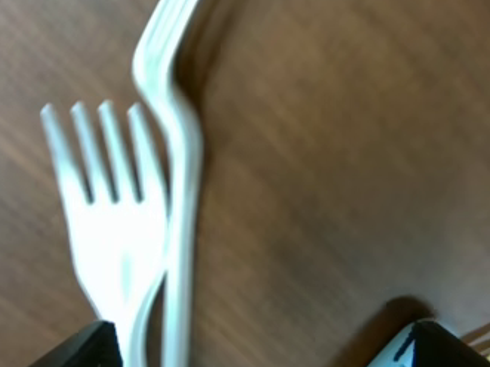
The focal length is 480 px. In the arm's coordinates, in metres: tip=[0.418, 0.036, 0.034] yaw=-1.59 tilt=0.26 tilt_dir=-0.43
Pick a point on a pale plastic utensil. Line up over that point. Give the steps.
Pale plastic utensil: pixel (114, 224)
Spot straight below the gripper: (248, 257)
Error right in the picture ~ -0.036 m
Error up in the picture ~ 0.011 m
Picture right, in the arm's axes = (cos(yaw), sin(yaw)) = (cos(-1.59), sin(-1.59)) = (-0.019, -1.000)
Picture up, in the arm's axes = (-sin(yaw), cos(yaw)) = (1.000, -0.019)
Move = error right * picture right + error up * picture up = -0.036 * (-0.019, -1.000) + 0.011 * (1.000, -0.019) = (0.012, 0.036) m
New position = tip + move = (0.418, 0.036) + (0.012, 0.036) = (0.430, 0.072) m
Length of the move = sqrt(0.012**2 + 0.036**2) = 0.038 m
Already lined up (within 0.02 m)? 0.038 >= 0.02, so no
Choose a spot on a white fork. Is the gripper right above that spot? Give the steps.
White fork: pixel (157, 48)
Spot straight below the gripper: (248, 257)
Error right in the picture ~ -0.023 m
Error up in the picture ~ 0.058 m
Picture right, in the arm's axes = (cos(yaw), sin(yaw)) = (cos(-1.59), sin(-1.59)) = (-0.019, -1.000)
Picture up, in the arm's axes = (-sin(yaw), cos(yaw)) = (1.000, -0.019)
Move = error right * picture right + error up * picture up = -0.023 * (-0.019, -1.000) + 0.058 * (1.000, -0.019) = (0.058, 0.022) m
New position = tip + move = (0.418, 0.036) + (0.058, 0.022) = (0.476, 0.058) m
Length of the move = sqrt(0.058**2 + 0.022**2) = 0.062 m
Lined up (within 0.02 m)? 0.062 >= 0.02, so no
